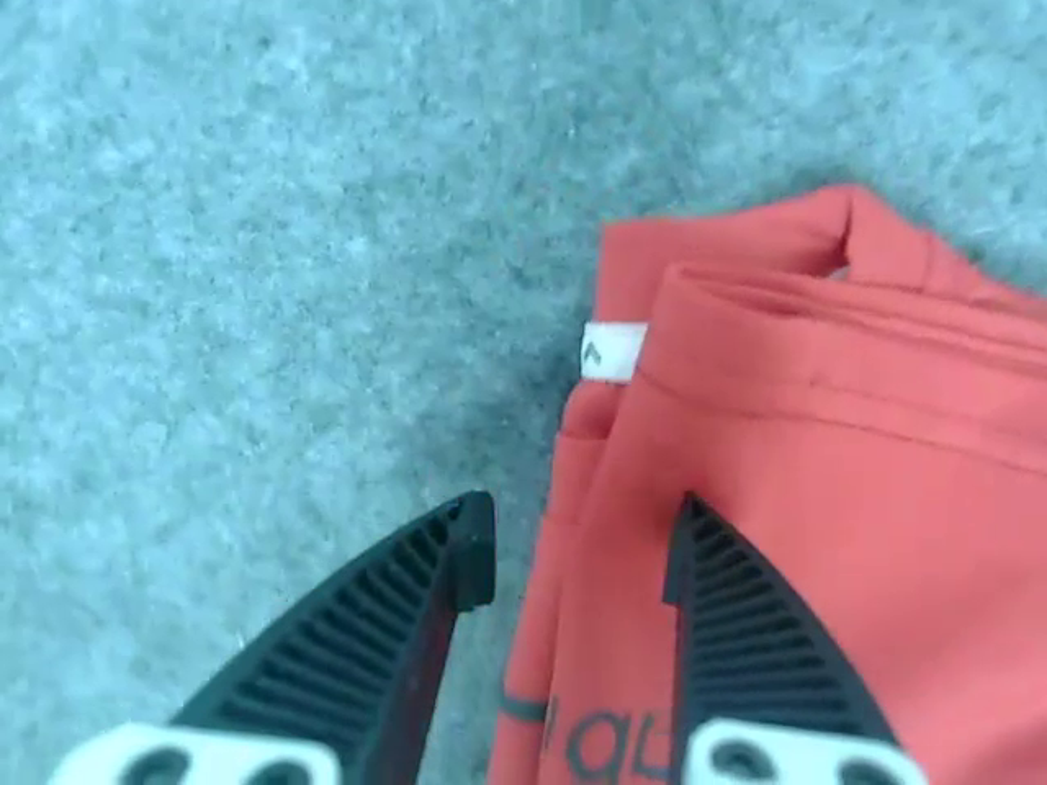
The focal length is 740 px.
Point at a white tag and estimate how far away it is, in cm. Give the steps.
Pixel: (612, 347)
Endpoints: (612, 381), (614, 322)
Span in the image = √((614 − 612)² + (381 − 322)²) = 59 px
Physical span ≈ 1.1 cm
Distance from the camera = focal length × physical span / span in the image = 740 × 1.1 / 59 = 13.8 cm
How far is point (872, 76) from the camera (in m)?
0.156
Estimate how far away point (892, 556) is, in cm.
13.5
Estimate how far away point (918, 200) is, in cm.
15.6
